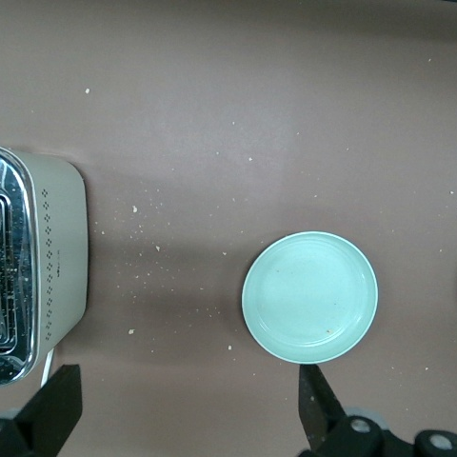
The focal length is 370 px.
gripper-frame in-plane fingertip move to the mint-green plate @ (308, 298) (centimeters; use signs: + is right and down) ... [15.1, 7.0]
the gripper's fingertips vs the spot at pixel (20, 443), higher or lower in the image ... higher
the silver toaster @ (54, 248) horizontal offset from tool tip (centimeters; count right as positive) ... -16.7
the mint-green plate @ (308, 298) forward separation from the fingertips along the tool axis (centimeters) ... 38.4
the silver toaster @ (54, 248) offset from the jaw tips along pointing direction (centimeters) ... 24.5
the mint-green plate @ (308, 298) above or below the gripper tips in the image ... above
